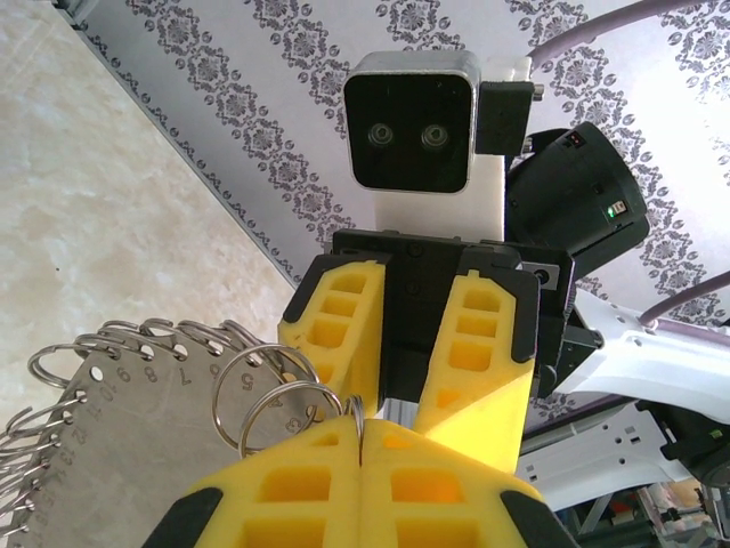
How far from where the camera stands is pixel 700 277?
682mm

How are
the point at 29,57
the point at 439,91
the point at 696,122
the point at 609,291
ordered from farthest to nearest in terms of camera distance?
the point at 609,291, the point at 696,122, the point at 29,57, the point at 439,91

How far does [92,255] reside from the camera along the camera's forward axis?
40.8cm

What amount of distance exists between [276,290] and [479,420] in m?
0.545

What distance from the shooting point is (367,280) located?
0.486 ft

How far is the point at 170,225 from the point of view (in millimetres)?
517

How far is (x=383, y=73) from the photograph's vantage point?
0.140 m

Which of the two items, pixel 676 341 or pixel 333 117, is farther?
pixel 333 117

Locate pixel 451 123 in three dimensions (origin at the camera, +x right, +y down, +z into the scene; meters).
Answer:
(0.030, -0.049, 0.144)

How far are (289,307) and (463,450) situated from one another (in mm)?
65

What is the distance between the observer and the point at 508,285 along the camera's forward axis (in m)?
0.139

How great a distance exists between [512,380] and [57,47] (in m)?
0.620

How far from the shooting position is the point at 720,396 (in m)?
0.323

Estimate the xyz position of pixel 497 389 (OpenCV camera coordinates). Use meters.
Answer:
(0.034, 0.027, 0.109)

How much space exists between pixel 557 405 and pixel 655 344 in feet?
1.929

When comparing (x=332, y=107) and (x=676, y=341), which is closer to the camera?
(x=676, y=341)

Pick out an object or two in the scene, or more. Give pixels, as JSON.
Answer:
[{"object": "keys", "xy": [171, 337]}]

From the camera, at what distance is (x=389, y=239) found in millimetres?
171
